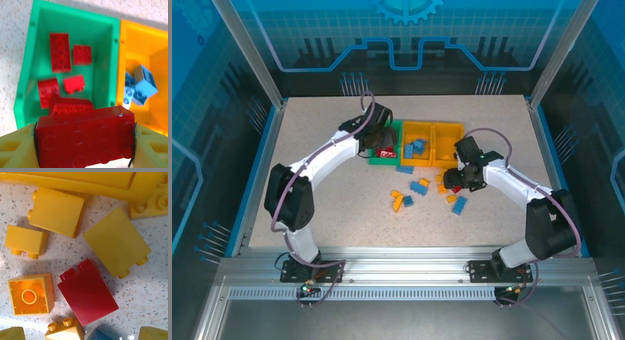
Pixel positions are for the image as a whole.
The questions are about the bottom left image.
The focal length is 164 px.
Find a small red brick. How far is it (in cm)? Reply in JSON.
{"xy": [87, 292], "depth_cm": 12.1}
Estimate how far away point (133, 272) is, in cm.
14.6
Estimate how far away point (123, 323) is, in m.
0.15
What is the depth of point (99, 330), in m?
0.16
